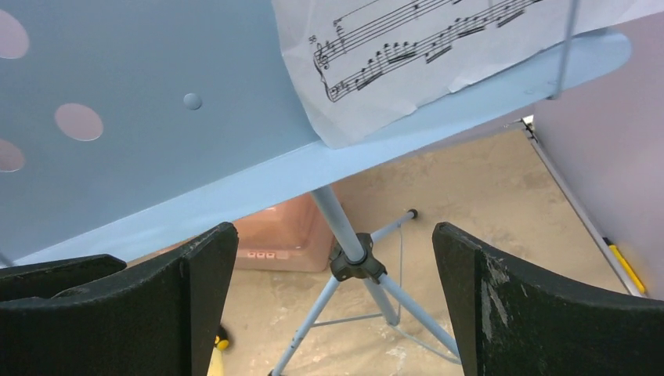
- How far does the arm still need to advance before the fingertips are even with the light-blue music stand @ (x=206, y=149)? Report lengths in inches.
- 1.9 in
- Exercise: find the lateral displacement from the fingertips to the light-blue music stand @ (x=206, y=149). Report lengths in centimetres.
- 6.8 cm left
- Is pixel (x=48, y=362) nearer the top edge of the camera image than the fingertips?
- no
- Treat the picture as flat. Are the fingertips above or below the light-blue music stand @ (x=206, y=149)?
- below
